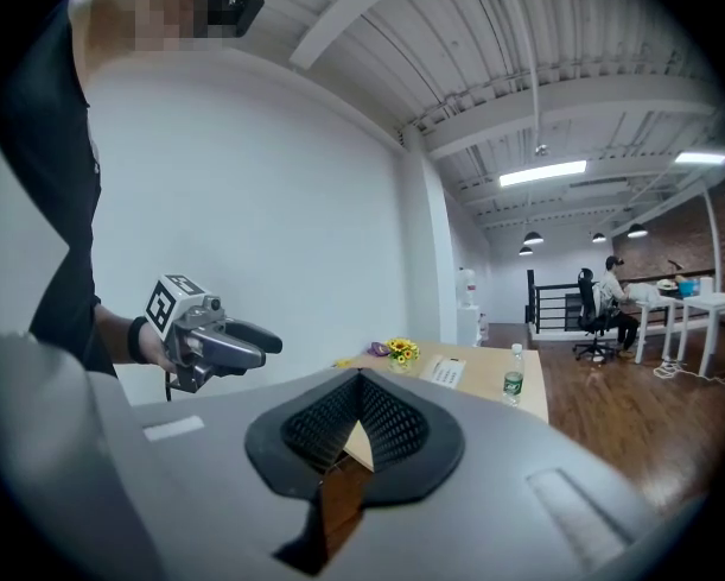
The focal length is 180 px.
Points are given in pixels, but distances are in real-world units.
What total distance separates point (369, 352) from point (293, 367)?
0.523 metres

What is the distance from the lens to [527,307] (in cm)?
422.9

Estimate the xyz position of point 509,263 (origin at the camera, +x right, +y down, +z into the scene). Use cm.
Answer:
(489.3, -86.4, 493.2)

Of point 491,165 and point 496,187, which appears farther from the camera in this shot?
point 496,187

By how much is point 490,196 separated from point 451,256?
212.3 centimetres

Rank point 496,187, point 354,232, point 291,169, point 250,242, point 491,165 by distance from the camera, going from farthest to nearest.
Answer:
point 496,187
point 491,165
point 354,232
point 291,169
point 250,242

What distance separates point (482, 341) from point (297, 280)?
3.515 m

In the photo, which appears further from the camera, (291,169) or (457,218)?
(457,218)

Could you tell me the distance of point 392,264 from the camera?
1469mm

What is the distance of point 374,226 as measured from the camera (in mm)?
1323

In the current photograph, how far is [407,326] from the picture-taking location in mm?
1603

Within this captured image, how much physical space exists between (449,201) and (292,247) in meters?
2.931

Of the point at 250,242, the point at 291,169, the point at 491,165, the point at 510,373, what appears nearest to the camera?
the point at 510,373

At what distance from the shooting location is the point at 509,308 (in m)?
4.924

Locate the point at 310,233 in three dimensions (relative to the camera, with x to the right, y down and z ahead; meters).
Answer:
(-0.289, -0.314, 0.940)

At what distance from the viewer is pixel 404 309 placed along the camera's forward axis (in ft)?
5.154

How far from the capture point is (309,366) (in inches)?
35.83

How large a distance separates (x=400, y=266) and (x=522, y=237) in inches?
233.69

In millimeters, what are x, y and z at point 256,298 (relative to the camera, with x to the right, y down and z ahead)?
(-475, 40, 738)

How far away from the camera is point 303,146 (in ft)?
2.917

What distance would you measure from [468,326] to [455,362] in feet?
4.864

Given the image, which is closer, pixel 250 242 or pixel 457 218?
pixel 250 242

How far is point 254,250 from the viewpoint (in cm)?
73.2
